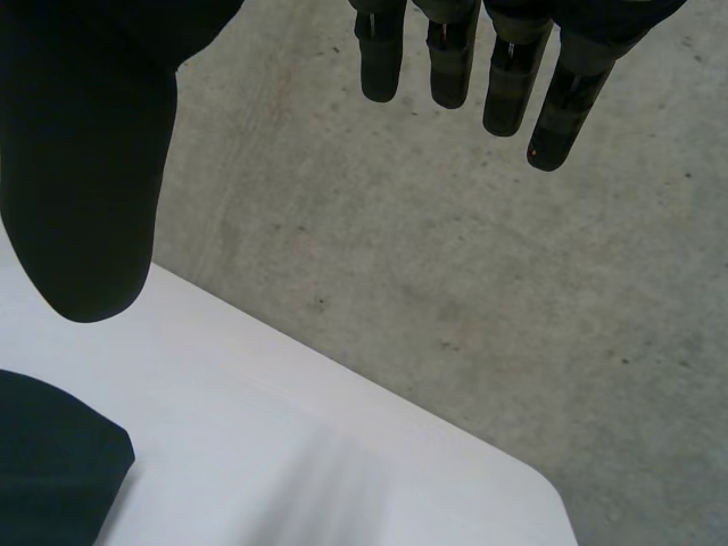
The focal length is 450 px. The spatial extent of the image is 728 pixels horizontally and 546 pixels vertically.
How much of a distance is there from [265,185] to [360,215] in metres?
0.156

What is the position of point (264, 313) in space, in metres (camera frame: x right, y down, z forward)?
(-0.155, 0.072, 0.731)

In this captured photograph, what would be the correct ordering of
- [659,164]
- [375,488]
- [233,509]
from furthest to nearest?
[659,164]
[375,488]
[233,509]

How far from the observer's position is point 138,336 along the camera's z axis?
1.750 feet

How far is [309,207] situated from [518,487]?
0.495 meters

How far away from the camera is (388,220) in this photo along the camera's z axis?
66.6 centimetres

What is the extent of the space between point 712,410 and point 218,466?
655mm

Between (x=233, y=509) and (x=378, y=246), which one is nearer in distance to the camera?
(x=233, y=509)

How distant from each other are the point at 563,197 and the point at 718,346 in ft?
0.954

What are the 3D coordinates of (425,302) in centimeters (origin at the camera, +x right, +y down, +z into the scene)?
(9.9, 4.9, 67.5)

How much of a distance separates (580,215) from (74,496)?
0.625m

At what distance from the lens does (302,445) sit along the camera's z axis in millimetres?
483

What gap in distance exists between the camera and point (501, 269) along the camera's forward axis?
64.5 centimetres

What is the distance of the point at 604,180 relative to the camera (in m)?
0.599

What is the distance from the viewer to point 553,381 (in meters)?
0.656

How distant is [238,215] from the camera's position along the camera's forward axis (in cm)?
71.3

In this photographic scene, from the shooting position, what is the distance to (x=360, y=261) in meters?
0.685

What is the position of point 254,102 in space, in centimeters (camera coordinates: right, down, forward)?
(-16.1, -25.3, 67.9)

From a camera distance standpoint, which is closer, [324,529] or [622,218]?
[324,529]

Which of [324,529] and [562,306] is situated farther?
[562,306]

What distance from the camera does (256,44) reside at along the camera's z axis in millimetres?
664

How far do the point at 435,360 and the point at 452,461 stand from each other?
0.150 metres

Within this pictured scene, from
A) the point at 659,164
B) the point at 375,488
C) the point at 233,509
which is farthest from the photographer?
the point at 659,164
